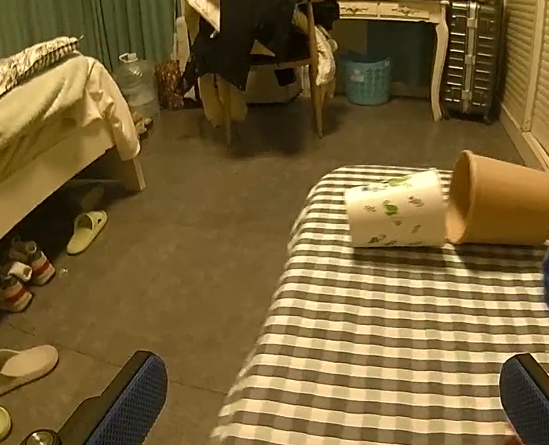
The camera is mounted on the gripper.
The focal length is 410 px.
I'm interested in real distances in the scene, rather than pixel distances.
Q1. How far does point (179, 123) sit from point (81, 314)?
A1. I'd say 1.63 m.

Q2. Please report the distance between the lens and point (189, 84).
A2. Its depth is about 1.88 m.

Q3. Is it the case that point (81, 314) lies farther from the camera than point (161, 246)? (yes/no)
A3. no

